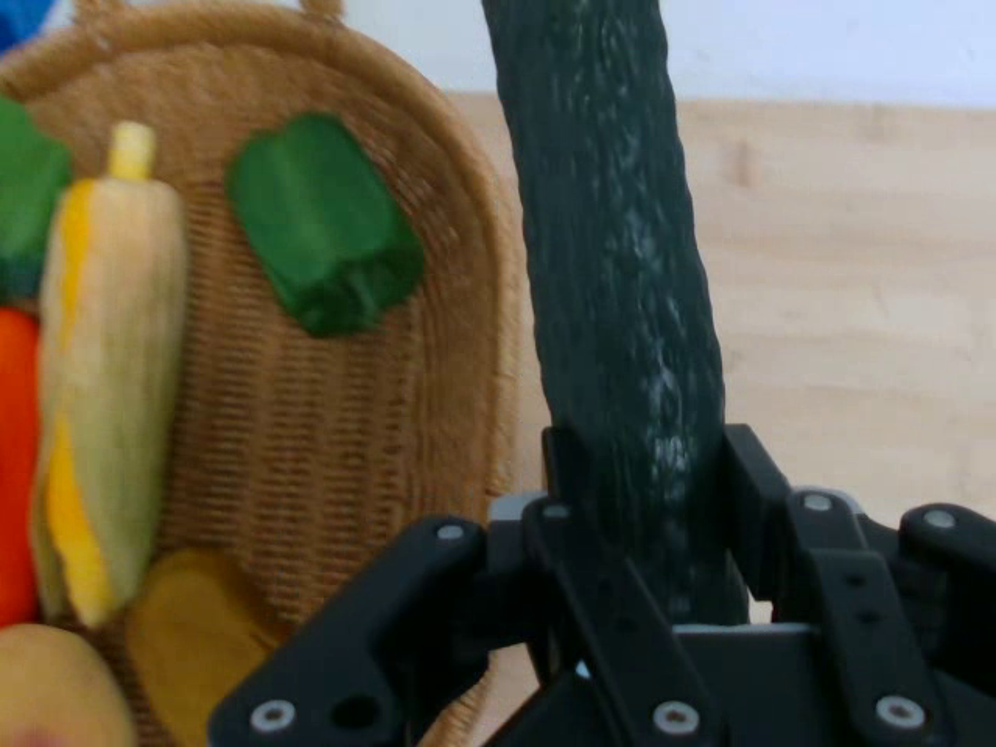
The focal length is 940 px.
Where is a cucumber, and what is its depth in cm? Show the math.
Position in the image: (615, 298)
Edges: (535, 322), (709, 298)
Size in pixels = sqrt((709 - 535)^2 + (322 - 298)^2) = 176 px
Real size ≈ 3.5 cm
Distance from the camera = focal length * real size / size in pixels = 940 * 3.5 / 176 = 18.7 cm
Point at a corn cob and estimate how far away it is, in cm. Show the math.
Position in the image: (111, 403)
Edges: (102, 625), (119, 129)
Size in pixels = sqrt((119 - 102)^2 + (625 - 129)^2) = 496 px
Real size ≈ 20.7 cm
Distance from the camera = focal length * real size / size in pixels = 940 * 20.7 / 496 = 39.2 cm
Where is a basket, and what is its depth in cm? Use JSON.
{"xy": [389, 452], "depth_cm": 41.4}
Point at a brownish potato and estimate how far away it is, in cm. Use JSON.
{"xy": [193, 648], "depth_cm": 35.2}
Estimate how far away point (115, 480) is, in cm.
36.4
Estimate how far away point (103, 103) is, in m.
0.411
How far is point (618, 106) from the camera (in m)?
0.181
